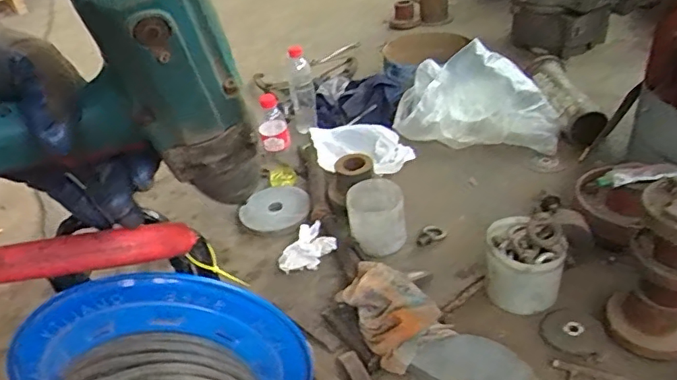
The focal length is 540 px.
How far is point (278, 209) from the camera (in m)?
1.105
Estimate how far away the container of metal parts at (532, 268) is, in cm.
84.9
